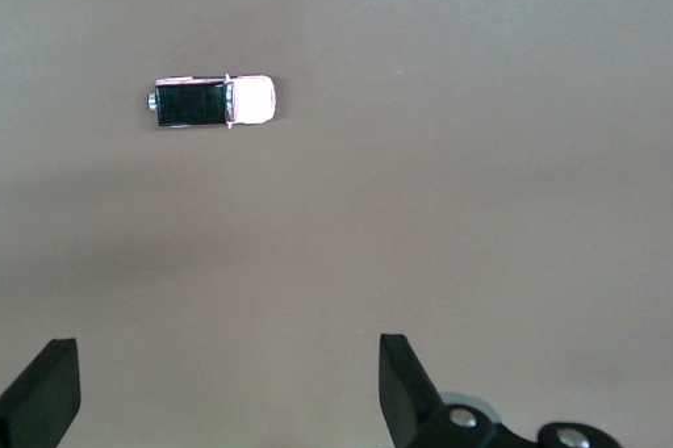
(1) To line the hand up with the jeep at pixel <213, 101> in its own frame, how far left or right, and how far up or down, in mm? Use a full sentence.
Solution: The alignment correction needed for the jeep at pixel <213, 101> in the end effector's frame is 44 mm left and 86 mm up.
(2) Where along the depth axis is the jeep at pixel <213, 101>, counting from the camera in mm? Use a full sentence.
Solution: From the lens, the jeep at pixel <213, 101> is about 541 mm away.
